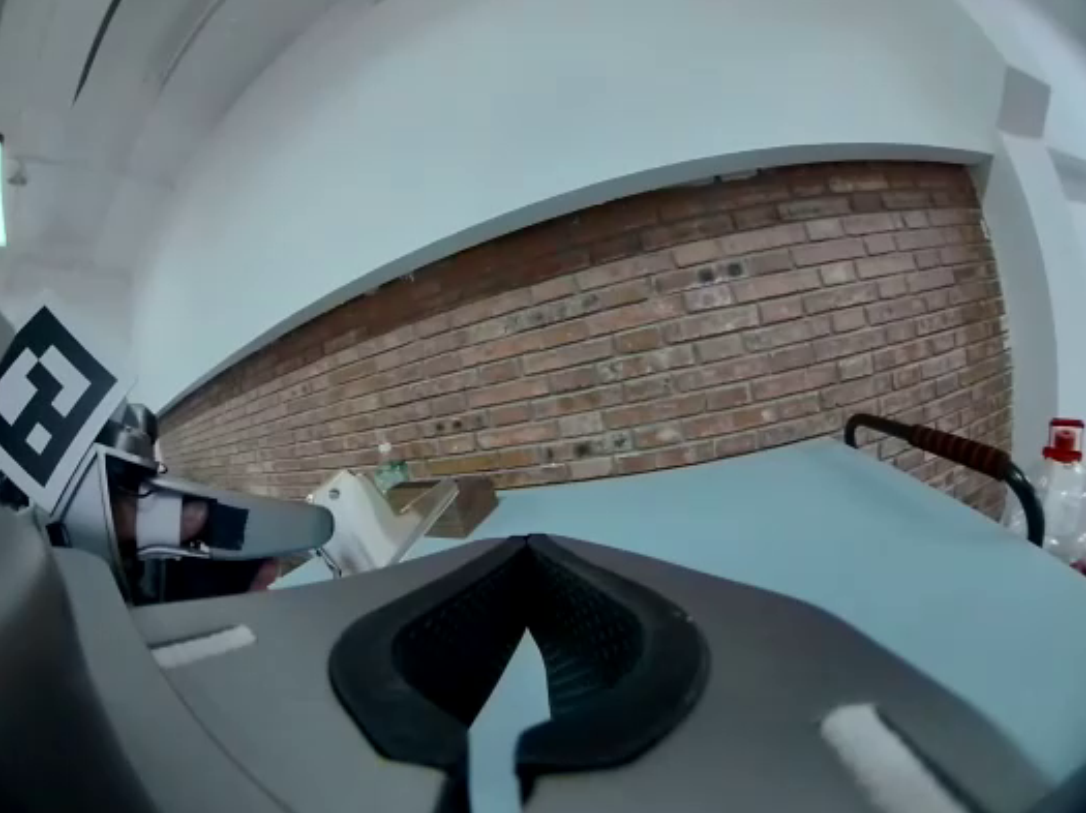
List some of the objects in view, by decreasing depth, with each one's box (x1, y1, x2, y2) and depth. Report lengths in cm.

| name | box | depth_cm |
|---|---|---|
| clear plastic bottle | [372, 441, 410, 494] | 73.2 |
| brown cardboard box | [385, 478, 499, 538] | 64.1 |

